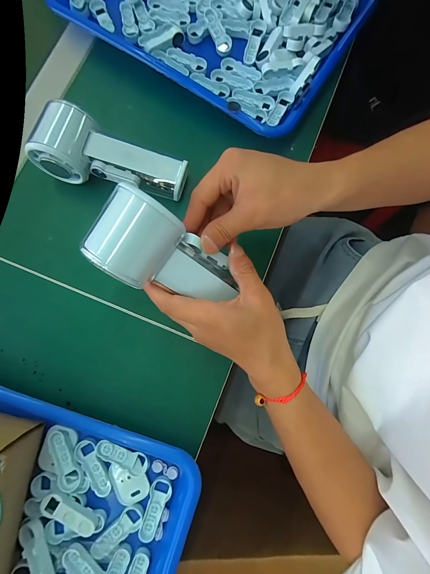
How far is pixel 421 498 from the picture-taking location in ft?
0.673

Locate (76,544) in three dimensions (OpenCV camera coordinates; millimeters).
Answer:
(-117, 218, 238)

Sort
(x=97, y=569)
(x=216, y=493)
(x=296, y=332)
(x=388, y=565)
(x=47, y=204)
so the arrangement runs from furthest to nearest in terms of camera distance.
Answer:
(x=216, y=493)
(x=296, y=332)
(x=47, y=204)
(x=97, y=569)
(x=388, y=565)

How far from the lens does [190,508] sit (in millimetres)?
236

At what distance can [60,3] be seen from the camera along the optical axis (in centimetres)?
31.1

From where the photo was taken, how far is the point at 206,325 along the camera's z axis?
222 millimetres

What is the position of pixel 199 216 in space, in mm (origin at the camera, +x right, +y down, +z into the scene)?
(-12, -56, 225)

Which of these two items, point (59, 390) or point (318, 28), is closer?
point (59, 390)

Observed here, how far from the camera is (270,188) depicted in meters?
0.204

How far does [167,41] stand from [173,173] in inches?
6.76

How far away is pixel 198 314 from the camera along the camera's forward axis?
0.722 ft

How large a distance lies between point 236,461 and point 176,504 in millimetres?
354

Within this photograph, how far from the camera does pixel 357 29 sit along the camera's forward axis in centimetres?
32.3

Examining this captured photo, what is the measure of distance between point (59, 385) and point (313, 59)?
442 mm

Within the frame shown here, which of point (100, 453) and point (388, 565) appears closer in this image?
point (388, 565)

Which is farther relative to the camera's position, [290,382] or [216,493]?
[216,493]

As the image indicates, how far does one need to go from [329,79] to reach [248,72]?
101 mm

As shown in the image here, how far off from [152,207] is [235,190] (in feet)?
0.225

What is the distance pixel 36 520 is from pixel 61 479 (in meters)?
0.035

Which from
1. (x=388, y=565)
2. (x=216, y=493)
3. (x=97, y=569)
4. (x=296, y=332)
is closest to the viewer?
(x=388, y=565)

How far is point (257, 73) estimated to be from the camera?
326 millimetres

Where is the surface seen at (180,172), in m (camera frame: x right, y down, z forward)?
(-0.036, -0.118, 0.290)

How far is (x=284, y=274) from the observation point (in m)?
0.409
